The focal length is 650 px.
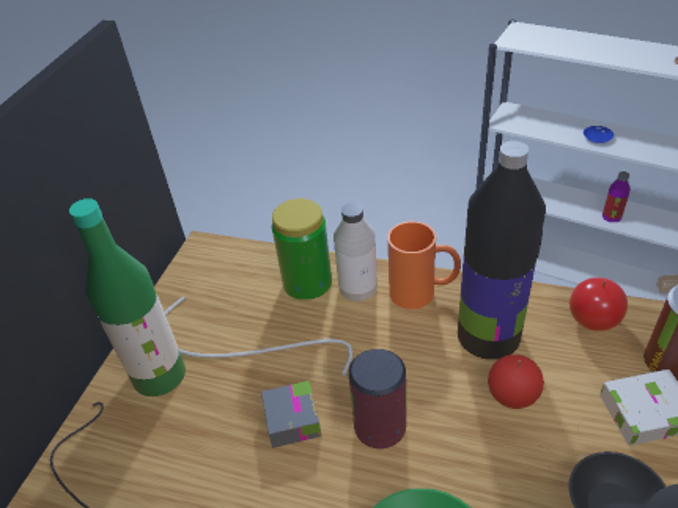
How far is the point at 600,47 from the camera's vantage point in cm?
172.0

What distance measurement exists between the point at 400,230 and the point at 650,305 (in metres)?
0.373

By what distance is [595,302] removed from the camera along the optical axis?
86.6 cm

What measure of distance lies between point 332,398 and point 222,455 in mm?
159

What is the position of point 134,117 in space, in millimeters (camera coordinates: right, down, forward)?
(-303, -202, 974)

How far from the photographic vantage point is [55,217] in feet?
2.747

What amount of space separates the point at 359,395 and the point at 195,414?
253 mm

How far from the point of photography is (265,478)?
0.781 m

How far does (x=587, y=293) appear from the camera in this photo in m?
0.876

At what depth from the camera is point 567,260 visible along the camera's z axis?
222.6 centimetres

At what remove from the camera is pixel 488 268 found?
0.775m

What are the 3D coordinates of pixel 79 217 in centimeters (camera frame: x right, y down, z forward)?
(-27.7, -3.8, 69.6)

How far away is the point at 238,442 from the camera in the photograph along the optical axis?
82.0 centimetres

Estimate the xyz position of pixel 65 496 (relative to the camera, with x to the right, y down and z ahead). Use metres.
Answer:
(-0.335, 0.296, 0.783)

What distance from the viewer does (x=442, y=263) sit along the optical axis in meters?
2.273

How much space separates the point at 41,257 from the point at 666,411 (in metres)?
0.789
